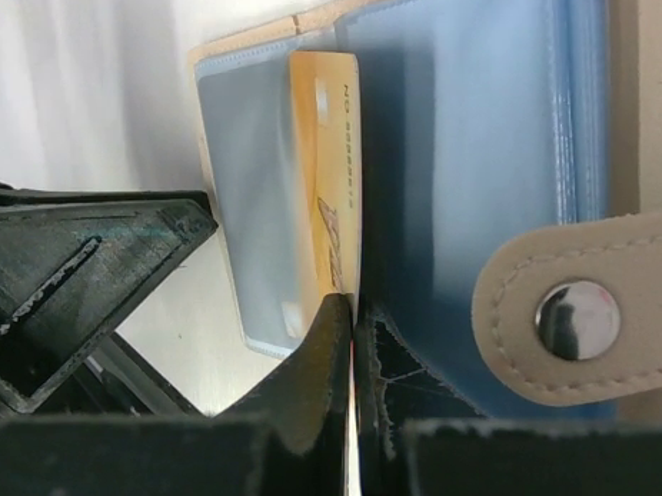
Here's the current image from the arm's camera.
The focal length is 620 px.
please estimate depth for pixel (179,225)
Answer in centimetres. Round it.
20 centimetres

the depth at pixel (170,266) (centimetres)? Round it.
20 centimetres

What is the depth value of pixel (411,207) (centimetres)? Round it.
13 centimetres

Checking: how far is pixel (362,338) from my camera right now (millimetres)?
112 millimetres

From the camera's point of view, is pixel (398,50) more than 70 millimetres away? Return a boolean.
true

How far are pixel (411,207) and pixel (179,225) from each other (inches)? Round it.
4 inches

